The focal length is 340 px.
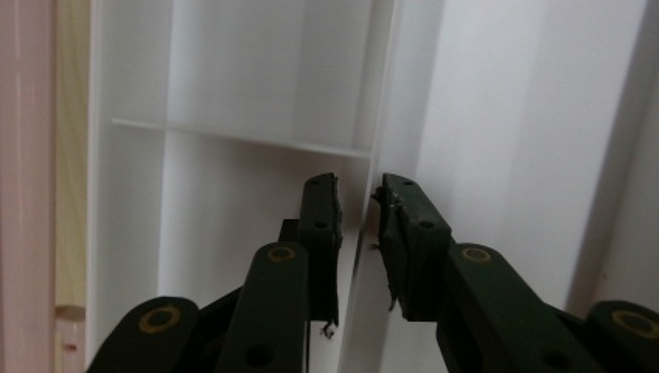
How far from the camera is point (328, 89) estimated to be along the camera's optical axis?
0.500ft

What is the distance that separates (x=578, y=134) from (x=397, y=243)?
118 millimetres

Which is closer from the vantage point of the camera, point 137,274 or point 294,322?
point 294,322

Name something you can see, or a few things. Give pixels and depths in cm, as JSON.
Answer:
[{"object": "white inner divider", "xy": [373, 156], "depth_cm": 15.1}]

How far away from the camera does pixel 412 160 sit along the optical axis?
0.515 feet

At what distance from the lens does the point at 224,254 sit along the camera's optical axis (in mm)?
166

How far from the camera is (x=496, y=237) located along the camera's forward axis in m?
0.158

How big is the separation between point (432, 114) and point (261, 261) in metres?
0.114

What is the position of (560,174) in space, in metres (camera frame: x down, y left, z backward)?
(-0.005, -0.104, -0.152)

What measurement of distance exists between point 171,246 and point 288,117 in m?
0.087

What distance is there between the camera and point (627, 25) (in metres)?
0.140

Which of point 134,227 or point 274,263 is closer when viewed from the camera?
point 274,263

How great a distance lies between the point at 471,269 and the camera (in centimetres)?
6.8

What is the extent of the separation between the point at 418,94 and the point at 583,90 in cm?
7.1

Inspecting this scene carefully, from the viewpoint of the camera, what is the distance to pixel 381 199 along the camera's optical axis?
12.8 centimetres

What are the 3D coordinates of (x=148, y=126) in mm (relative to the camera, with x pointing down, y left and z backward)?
(-29, 88, -163)

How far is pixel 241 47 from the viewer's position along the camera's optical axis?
154 millimetres

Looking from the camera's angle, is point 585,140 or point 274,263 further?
point 585,140
